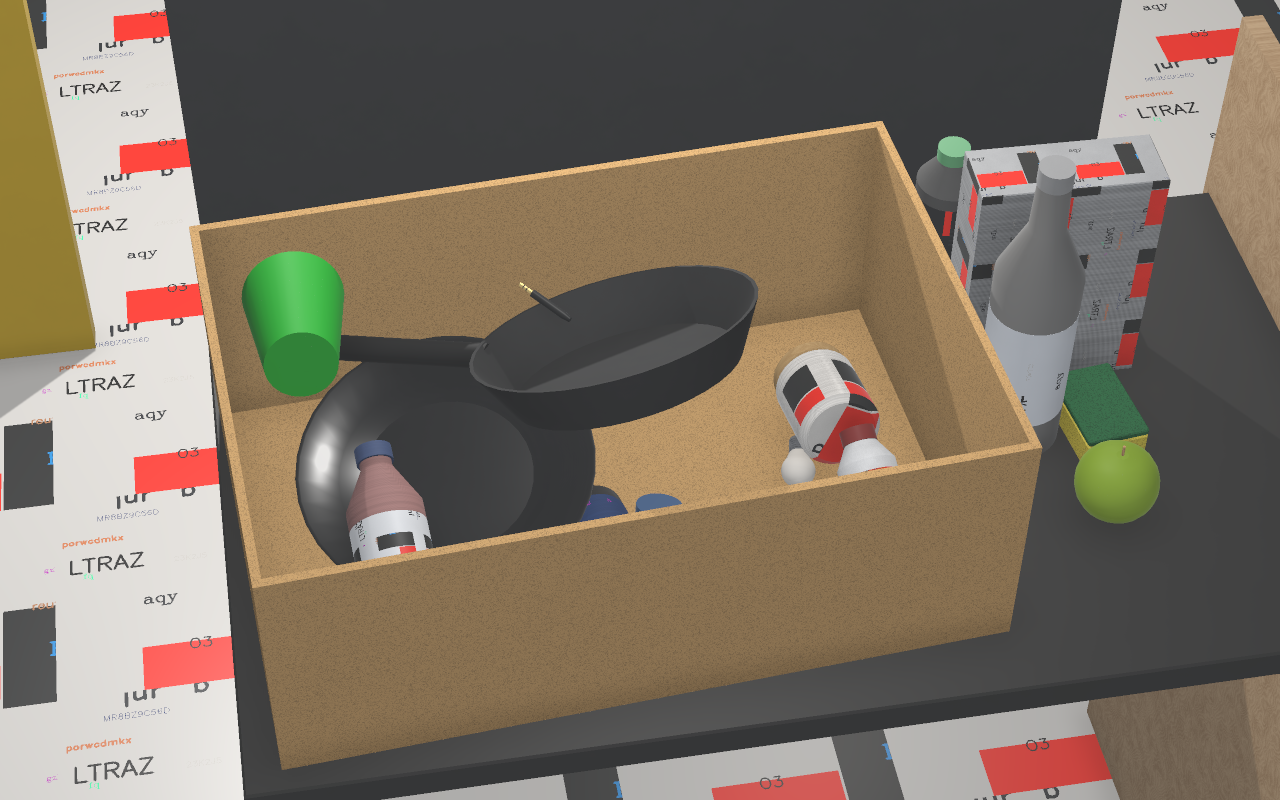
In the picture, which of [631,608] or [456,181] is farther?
[456,181]

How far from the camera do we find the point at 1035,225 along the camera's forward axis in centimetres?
201.1

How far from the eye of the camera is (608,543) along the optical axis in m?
1.832

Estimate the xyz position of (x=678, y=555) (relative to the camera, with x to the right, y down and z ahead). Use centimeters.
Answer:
(2.9, 11.7, 186.2)

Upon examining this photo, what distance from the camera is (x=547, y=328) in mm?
2073

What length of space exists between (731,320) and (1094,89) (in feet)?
2.910

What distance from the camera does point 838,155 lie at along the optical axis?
7.063 ft

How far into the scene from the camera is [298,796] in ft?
6.309

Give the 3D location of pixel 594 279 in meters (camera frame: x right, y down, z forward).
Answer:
(-0.040, -0.107, 2.187)

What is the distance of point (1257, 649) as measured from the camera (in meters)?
2.021

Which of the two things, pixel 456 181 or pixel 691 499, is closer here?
pixel 691 499

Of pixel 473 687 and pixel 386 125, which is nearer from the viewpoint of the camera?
pixel 473 687

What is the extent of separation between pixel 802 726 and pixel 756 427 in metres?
0.320

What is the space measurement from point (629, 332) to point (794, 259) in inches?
8.75

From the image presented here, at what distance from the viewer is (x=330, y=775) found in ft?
6.321

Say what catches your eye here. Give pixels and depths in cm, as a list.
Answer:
- plug [547, 303]: 207.2 cm
- bulb [797, 464]: 211.9 cm

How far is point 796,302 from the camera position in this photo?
89.33 inches

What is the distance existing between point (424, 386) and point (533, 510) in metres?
0.150
